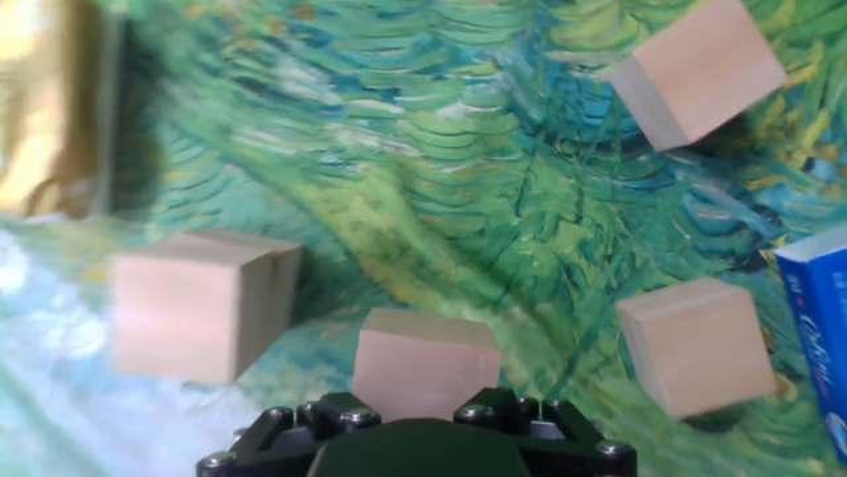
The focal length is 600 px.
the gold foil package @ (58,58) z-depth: 33.4 centimeters.
